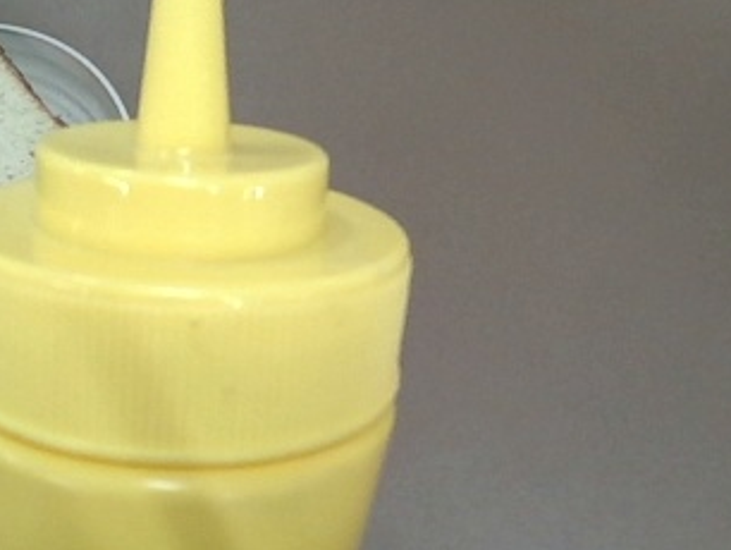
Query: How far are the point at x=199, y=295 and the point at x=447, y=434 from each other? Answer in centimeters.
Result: 30.3 cm
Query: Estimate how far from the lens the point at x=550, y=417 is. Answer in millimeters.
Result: 386 mm
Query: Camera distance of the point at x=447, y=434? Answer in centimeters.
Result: 38.3 cm
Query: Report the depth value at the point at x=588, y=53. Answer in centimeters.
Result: 46.0 cm
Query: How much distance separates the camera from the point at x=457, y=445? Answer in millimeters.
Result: 382 mm
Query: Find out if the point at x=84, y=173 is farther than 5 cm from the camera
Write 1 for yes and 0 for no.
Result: 1
